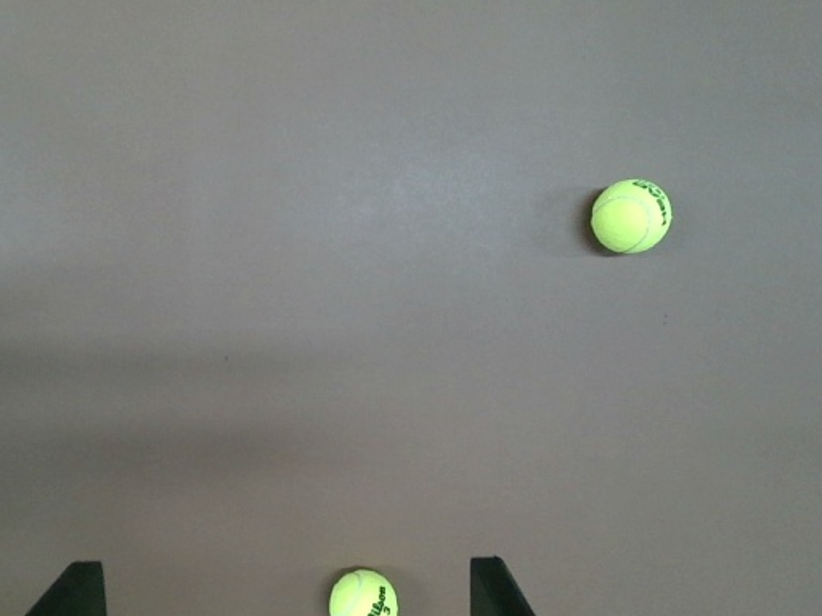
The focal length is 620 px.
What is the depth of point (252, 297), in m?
0.609
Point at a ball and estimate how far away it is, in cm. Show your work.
Pixel: (631, 220)
Edge pixels: (631, 180), (631, 252)
Apparent size = 252 - 180 = 72 px
Actual size: about 6.4 cm
Distance = focal length * actual size / apparent size = 620 * 6.4 / 72 = 55.1 cm
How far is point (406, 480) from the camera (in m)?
0.638
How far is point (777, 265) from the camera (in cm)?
61.1
